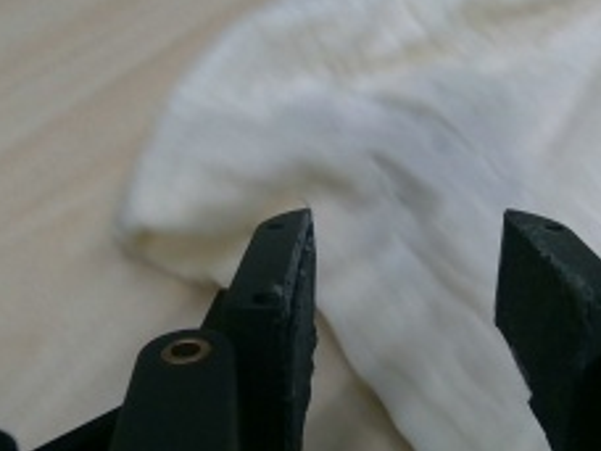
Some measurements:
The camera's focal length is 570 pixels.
### Say the depth of the spot at (109, 233). Roughly is fine.
16cm.

### is the spot at (291, 270) closer than 21cm to the camera
Answer yes or no.
Yes.

### quick q: the spot at (423, 259) farther from cam than the spot at (61, 449)? Answer yes or no.
Yes.

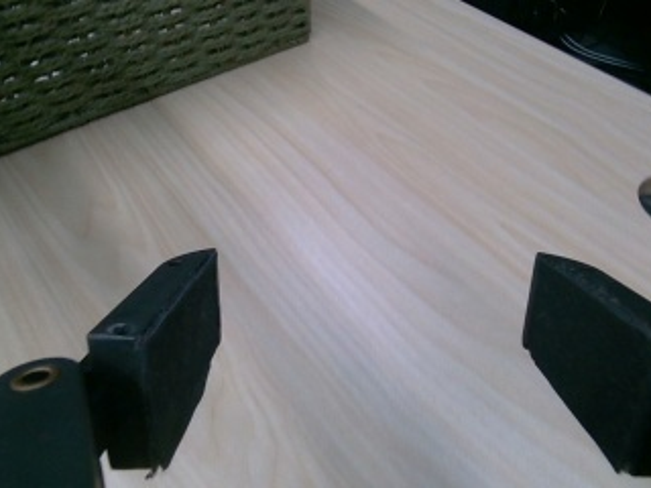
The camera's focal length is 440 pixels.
### Say the depth of the spot at (29, 31). Roughly is fine.
25cm.

### is the spot at (548, 173) closer than 16cm to the camera
Answer yes or no.
No.

### quick q: the spot at (308, 468) farther from cam than the spot at (450, 135)? Answer yes or no.
No.

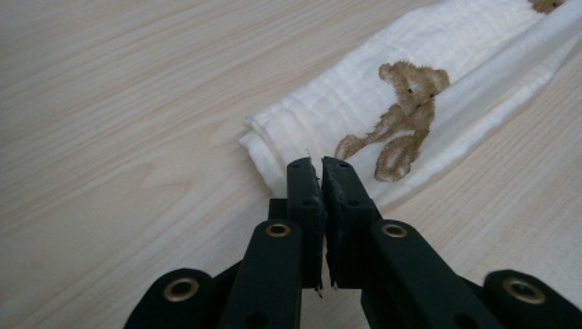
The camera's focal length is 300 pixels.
### Say the depth of the spot at (157, 121). Roughly is fine.
16cm.

### is the spot at (310, 184) closer than 20cm to the camera
Answer yes or no.
Yes.

### quick q: the spot at (181, 78) farther from cam than the spot at (405, 191)? Answer yes or no.
Yes.

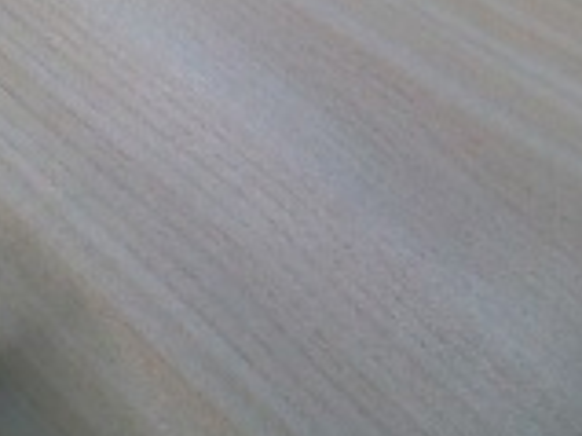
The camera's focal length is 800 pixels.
### Say the depth of the spot at (159, 177). Roughly is fine.
11cm.

### is the spot at (382, 280) closer than 24cm to the camera
Answer yes or no.
Yes.

